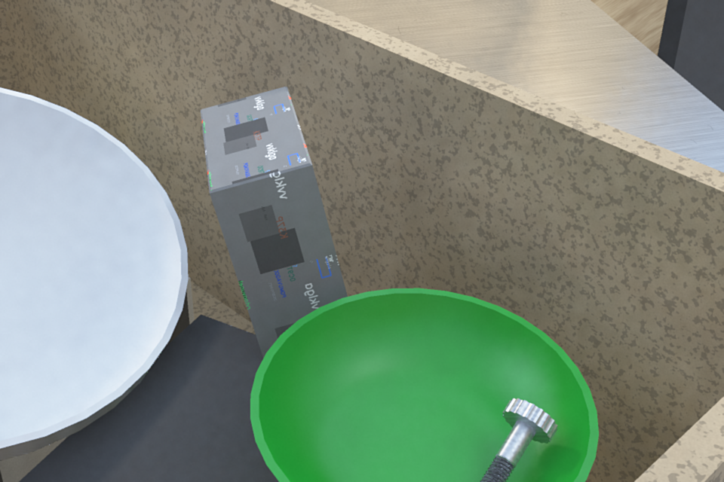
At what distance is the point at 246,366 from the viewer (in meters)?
0.44

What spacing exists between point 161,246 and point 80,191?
5.7cm

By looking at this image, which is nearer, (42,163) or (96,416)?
(96,416)

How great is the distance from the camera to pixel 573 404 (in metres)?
0.39

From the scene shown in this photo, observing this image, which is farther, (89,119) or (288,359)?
(89,119)

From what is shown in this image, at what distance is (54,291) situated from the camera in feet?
1.66

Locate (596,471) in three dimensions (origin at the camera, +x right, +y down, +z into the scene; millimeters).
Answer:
(107, 105, 487)

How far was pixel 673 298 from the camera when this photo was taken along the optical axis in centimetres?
41.6

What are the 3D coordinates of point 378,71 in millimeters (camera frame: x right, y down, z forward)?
(7, -77, 485)

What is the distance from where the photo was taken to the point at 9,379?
470mm

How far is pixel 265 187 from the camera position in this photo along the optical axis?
402mm

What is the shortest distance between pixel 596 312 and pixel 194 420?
17.1cm

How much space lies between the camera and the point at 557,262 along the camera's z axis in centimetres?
45.2

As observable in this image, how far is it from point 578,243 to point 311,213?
113mm

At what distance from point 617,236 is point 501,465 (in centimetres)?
11.1

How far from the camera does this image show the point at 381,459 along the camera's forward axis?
385 millimetres

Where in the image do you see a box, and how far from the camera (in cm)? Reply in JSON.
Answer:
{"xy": [270, 211], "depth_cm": 40.7}

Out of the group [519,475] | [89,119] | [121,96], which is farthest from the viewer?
[89,119]
